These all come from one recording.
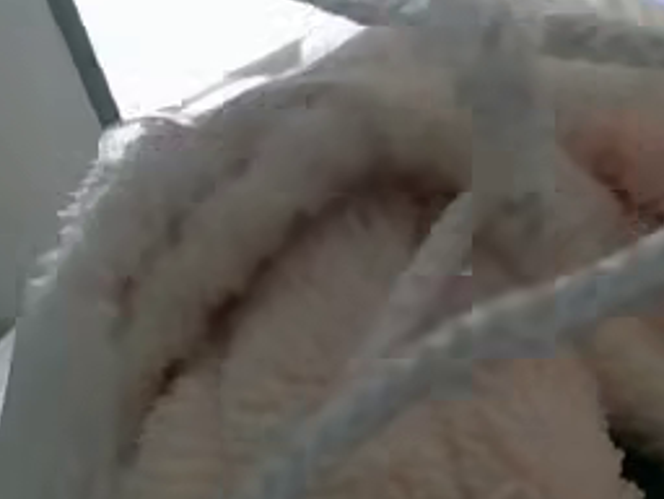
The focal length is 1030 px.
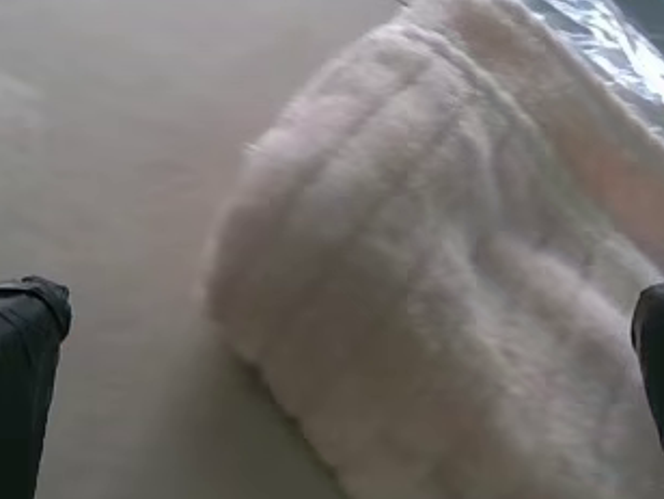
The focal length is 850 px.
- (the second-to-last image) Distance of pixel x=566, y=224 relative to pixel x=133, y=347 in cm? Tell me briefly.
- Measured point to point, pixel x=133, y=347 and pixel x=566, y=224 are 3.2 cm apart.
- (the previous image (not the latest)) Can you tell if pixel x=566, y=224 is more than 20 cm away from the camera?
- Nope.
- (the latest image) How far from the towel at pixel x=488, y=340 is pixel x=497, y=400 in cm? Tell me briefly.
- The segment joining pixel x=497, y=400 and the towel at pixel x=488, y=340 has a length of 1.0 cm.
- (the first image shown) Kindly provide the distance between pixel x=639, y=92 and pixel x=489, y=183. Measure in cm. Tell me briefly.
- distance from pixel x=639, y=92 to pixel x=489, y=183 is roughly 1.8 cm
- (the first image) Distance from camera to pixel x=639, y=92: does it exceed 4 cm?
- Yep.
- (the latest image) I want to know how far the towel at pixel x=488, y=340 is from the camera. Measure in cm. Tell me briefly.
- In camera coordinates, the towel at pixel x=488, y=340 has a depth of 14.2 cm.
